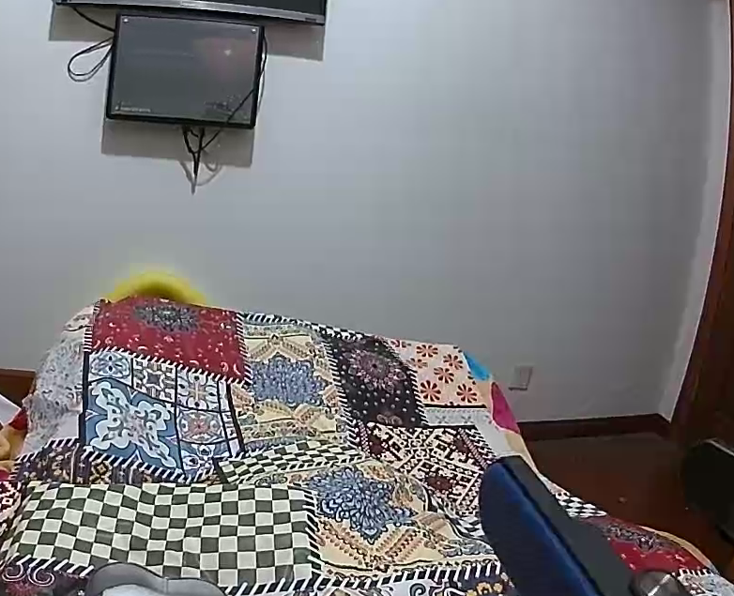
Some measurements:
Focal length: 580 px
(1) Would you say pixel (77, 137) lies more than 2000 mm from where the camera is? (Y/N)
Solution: N.
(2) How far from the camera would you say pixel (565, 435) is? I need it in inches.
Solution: 87.2
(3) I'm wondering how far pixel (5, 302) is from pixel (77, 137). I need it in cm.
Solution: 53.0
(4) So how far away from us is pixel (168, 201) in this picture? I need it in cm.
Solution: 150.9
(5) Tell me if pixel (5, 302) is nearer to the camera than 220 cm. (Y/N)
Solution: Y.
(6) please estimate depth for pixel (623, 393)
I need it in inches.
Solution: 89.6
